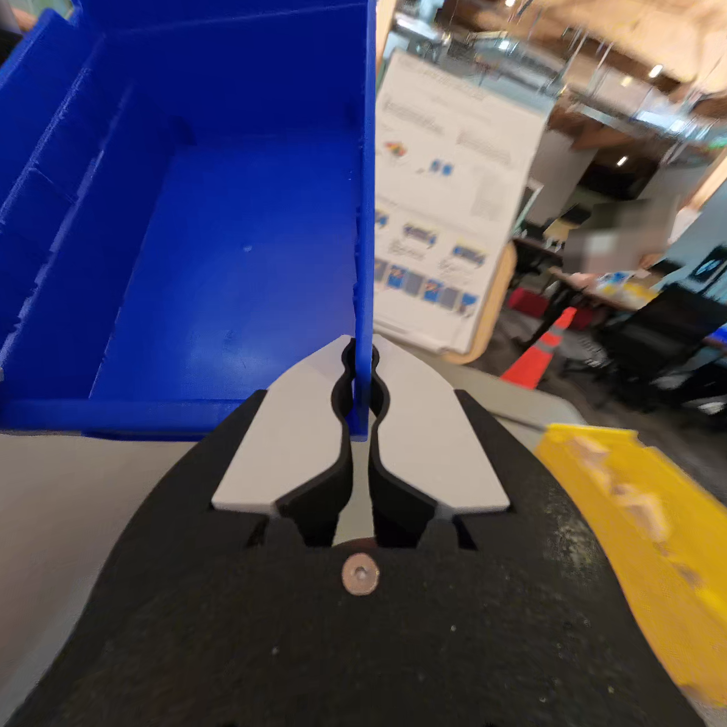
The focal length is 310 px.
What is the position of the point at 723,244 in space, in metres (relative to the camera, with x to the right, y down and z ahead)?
(5.456, -1.805, 4.624)

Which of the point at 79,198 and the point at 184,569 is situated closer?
the point at 184,569

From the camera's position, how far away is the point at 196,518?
60 millimetres

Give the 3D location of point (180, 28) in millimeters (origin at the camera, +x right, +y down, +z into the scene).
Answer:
(-132, -241, 220)

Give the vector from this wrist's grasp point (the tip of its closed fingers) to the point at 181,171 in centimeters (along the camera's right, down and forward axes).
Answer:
(-16.1, -16.0, 12.7)

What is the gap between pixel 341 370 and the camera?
0.103m

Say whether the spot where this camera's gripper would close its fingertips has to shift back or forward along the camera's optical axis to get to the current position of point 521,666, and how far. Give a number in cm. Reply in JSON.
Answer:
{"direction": "back", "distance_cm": 10.3}

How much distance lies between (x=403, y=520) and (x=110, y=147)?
0.313 metres

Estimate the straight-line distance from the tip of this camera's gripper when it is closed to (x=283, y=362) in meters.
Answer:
0.080

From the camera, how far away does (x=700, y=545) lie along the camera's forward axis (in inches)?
17.30

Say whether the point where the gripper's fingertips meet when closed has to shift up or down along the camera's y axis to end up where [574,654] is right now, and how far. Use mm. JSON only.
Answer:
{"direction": "down", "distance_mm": 50}

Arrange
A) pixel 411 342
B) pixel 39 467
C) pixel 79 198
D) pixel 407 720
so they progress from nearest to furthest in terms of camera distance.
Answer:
pixel 407 720
pixel 79 198
pixel 39 467
pixel 411 342

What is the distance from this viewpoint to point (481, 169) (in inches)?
20.23

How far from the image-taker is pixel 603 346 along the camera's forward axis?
2.483 meters

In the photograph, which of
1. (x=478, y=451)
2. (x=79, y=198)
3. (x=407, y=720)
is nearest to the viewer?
(x=407, y=720)

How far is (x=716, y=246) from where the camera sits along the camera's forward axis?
4.717m

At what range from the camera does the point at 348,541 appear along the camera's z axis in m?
0.334

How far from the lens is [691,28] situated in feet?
11.455

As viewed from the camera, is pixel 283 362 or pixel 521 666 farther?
pixel 283 362

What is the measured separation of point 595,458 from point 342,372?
22.04 inches

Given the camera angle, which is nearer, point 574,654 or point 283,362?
point 574,654

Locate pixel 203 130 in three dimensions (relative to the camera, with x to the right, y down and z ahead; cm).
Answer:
(-14.6, -21.2, 27.8)

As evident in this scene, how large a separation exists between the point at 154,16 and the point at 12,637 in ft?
1.449

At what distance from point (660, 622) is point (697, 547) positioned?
0.633 ft

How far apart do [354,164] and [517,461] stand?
0.271 metres

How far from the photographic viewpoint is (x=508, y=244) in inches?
20.54

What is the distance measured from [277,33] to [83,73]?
5.29 inches
